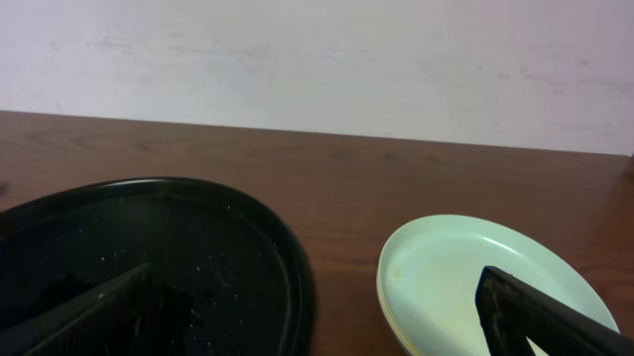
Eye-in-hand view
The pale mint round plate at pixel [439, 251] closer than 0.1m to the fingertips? Nope.
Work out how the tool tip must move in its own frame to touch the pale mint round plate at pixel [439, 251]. 0.128m right, then 0.138m down, then 0.199m forward.
